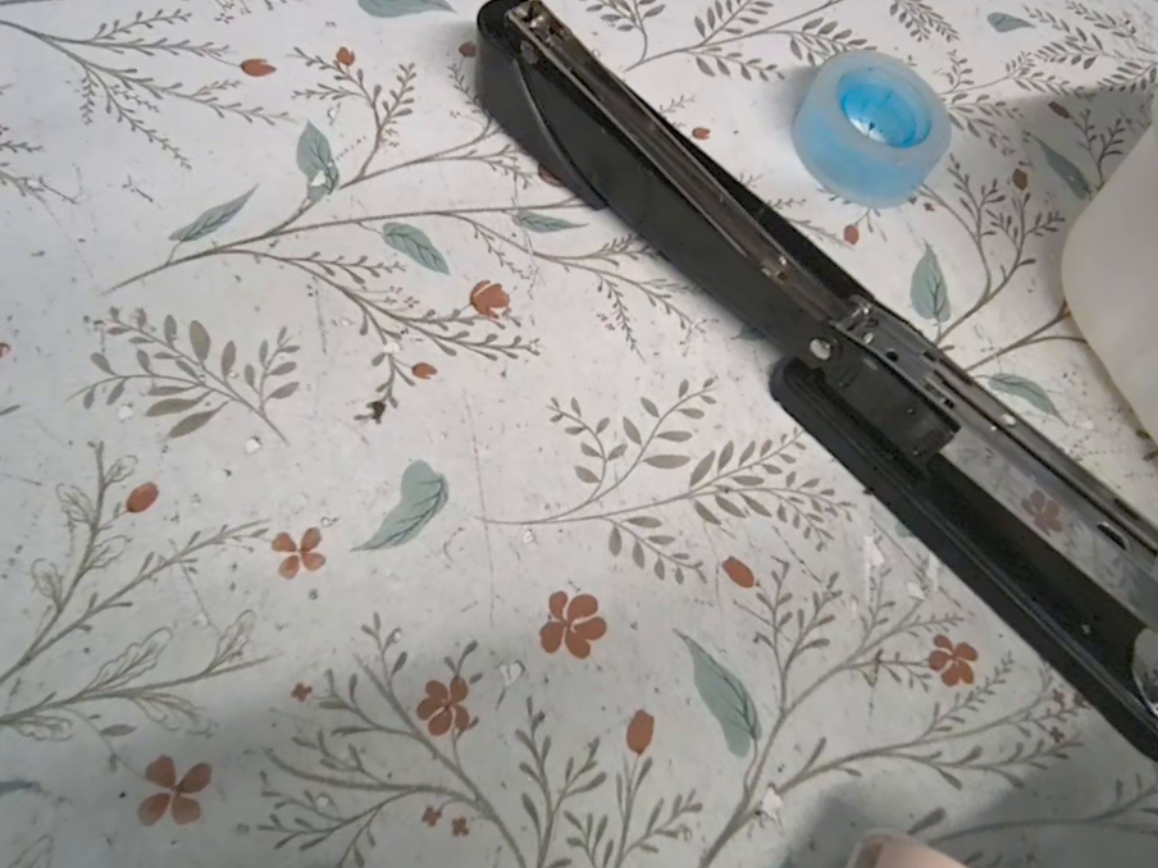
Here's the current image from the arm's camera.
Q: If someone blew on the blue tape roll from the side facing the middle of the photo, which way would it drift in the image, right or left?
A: Right
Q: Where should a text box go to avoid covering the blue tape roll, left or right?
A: Left
